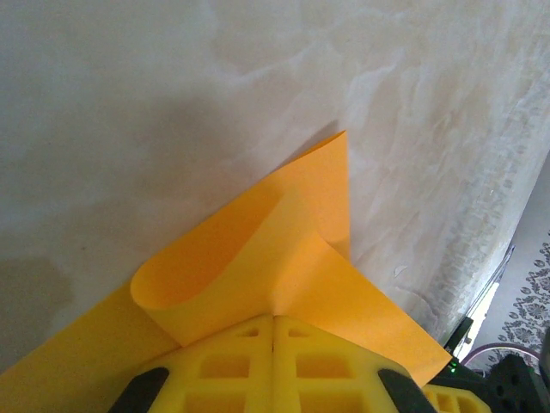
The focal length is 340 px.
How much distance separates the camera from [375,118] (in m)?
0.096

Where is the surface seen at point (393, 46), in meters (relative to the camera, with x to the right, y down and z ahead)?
(0.033, -0.043, 0.089)

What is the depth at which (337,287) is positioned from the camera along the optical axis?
105 mm

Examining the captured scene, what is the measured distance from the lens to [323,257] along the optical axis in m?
0.097

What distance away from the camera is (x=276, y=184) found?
0.074 m

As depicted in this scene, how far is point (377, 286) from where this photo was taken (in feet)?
0.489

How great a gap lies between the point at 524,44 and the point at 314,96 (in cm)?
17.5

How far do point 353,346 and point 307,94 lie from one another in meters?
0.055

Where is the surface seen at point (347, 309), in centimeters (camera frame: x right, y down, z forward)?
(2.6, 3.3, 11.2)

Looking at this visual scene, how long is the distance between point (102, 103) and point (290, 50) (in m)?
0.037

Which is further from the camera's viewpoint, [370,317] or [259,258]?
[370,317]

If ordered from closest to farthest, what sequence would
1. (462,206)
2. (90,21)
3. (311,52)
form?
(90,21) < (311,52) < (462,206)

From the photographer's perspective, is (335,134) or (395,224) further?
(395,224)

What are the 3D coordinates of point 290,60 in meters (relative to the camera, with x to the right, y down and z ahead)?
(0.004, -0.029, 0.065)

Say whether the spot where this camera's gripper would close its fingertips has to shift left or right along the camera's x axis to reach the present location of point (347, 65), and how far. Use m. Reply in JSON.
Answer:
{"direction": "right", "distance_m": 0.017}

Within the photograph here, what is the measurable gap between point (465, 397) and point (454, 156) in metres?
0.143

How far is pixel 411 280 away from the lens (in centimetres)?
18.5

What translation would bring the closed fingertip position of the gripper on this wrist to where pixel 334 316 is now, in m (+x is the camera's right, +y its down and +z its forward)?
(0.020, 0.000, 0.014)

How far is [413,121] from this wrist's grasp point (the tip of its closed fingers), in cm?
8.3

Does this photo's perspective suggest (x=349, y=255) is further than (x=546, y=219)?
No

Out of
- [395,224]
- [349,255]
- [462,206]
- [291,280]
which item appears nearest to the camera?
[291,280]

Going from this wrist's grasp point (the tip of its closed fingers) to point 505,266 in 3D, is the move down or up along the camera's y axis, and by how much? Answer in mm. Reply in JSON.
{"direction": "down", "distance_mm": 67}

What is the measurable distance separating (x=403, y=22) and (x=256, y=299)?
81mm

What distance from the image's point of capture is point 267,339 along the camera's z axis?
0.249ft

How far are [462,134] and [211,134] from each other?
0.471ft

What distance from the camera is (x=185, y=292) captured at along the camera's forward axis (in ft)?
0.213

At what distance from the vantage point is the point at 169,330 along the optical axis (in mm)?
65
